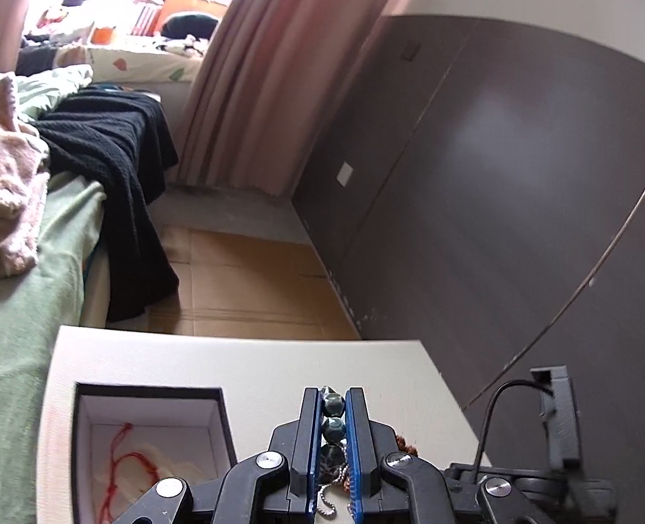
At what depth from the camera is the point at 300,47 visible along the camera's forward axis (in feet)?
4.032

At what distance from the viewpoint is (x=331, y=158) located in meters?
1.459

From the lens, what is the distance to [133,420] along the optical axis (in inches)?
7.28

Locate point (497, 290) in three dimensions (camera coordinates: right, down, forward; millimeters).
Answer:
(405, 53, 670)

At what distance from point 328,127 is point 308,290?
859mm

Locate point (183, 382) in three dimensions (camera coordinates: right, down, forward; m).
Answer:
(-0.121, 0.099, 0.246)

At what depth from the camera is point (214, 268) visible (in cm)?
109.0

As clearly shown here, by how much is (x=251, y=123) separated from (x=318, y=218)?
55.5 centimetres

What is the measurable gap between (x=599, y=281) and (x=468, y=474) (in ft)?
1.799

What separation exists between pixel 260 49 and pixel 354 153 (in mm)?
640

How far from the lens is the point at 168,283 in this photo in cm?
83.1

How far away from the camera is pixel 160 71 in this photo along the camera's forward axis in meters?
1.163

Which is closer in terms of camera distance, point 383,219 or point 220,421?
point 220,421

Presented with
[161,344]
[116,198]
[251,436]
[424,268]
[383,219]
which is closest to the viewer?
[251,436]

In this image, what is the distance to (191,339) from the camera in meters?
0.286

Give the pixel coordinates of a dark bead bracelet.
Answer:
(332, 429)

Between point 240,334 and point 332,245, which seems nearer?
point 240,334

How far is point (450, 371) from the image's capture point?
29.27 inches

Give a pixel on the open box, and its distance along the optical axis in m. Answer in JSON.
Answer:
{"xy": [150, 406], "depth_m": 0.180}
